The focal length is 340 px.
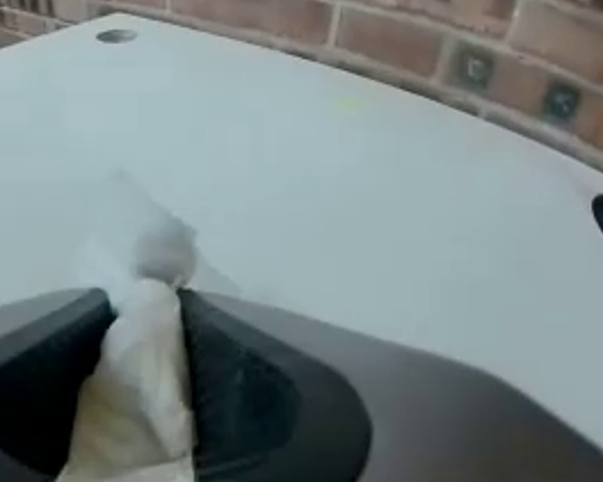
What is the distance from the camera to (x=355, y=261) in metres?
0.209

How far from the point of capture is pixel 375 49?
1.199 ft

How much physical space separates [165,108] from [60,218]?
143 millimetres

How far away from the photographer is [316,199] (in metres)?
0.233

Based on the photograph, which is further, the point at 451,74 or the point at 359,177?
the point at 451,74

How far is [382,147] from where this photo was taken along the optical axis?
0.965 ft

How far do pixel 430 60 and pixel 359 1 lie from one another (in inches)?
3.86

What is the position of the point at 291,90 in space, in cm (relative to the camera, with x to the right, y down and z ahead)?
(-0.3, -14.4, 32.7)

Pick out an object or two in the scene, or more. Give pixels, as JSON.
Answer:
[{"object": "tissue", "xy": [126, 412]}]

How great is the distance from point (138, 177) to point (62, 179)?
50 mm

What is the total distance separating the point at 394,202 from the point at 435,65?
0.205 m

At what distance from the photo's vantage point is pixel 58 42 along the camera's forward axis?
0.303 metres

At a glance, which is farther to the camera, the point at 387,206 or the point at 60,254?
the point at 387,206

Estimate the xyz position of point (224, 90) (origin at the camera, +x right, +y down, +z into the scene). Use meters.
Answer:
(-0.065, -0.139, 0.301)

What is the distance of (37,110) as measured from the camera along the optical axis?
210 mm

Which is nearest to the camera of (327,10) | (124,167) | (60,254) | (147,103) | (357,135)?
(60,254)

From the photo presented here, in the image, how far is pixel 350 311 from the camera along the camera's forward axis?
0.187 metres

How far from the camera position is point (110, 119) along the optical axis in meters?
0.230
